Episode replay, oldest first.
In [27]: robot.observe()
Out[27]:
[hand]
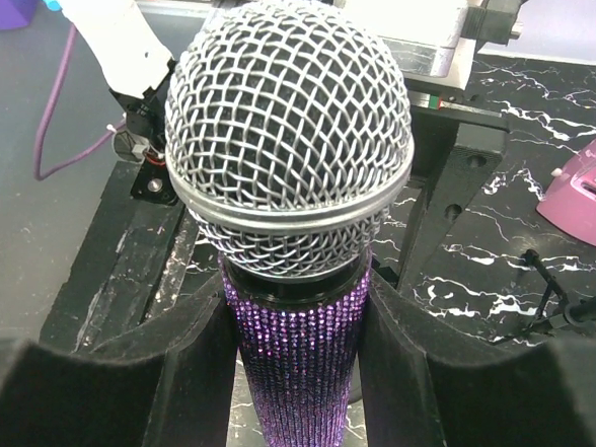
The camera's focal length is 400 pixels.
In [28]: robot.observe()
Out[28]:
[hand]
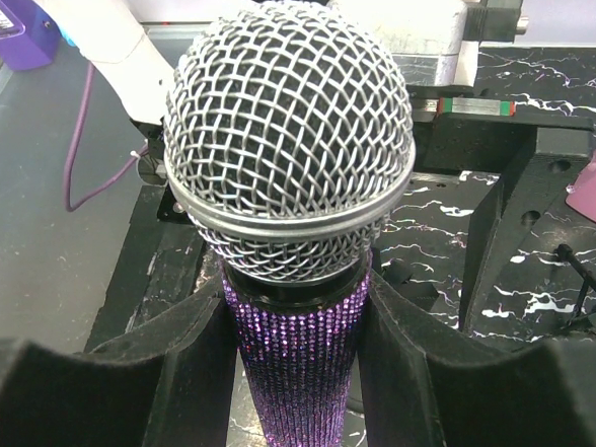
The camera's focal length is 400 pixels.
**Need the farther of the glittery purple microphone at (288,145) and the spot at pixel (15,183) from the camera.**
spot at pixel (15,183)

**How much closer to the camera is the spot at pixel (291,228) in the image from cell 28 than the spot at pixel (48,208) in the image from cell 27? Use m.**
0.50

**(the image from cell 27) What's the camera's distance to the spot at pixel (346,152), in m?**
0.07

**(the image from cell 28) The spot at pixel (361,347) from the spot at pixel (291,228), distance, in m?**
0.07

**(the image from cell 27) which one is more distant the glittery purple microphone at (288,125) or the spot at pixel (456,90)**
spot at pixel (456,90)

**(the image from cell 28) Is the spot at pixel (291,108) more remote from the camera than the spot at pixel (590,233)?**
No.

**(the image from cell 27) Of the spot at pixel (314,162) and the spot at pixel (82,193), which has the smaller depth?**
spot at pixel (314,162)

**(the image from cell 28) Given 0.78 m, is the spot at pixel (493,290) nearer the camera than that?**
Yes.

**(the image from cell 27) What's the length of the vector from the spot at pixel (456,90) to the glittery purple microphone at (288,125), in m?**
0.13

